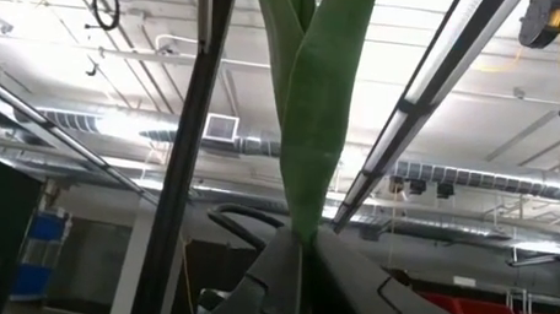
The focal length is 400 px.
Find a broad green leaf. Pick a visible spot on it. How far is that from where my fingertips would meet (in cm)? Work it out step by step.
Where the fingertips would meet: at (305, 242), depth: about 10.9 cm
Broad green leaf: at (316, 113), depth: about 8.9 cm
Ahead = object depth - fingertip depth = 8.9 - 10.9 = -2.0 cm
Right of the fingertips: about 0.1 cm
Down from the fingertips: about -3.2 cm
Straight-line distance = sqrt(ahead^2 + right^2 + down^2) = sqrt((-2.0)^2 + 0.1^2 + (-3.2)^2) = 3.8 cm
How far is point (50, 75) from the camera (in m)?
3.915
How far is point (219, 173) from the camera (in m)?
5.095
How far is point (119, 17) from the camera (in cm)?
306.0
